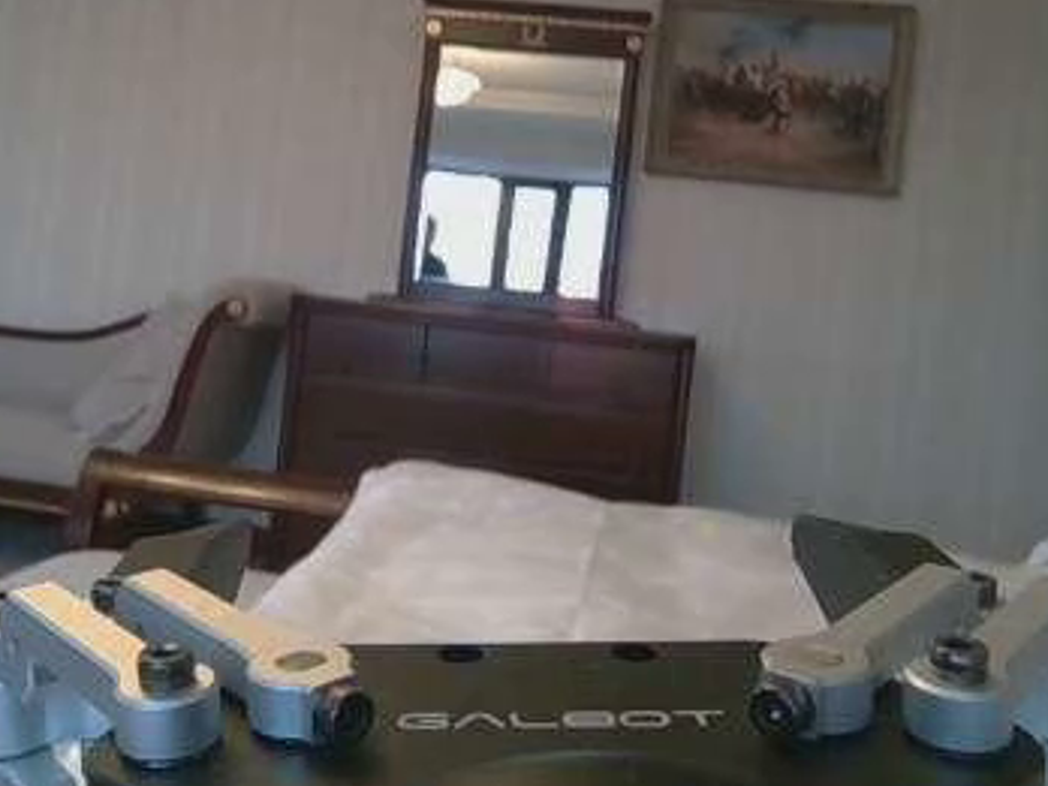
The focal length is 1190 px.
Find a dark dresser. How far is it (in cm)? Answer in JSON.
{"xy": [558, 402], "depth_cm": 332.0}
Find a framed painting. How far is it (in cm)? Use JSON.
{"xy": [778, 88], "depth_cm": 373.8}
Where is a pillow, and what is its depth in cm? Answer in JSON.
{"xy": [115, 411], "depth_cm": 335.8}
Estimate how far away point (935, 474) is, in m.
3.64
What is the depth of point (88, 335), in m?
3.85
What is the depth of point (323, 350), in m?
3.40
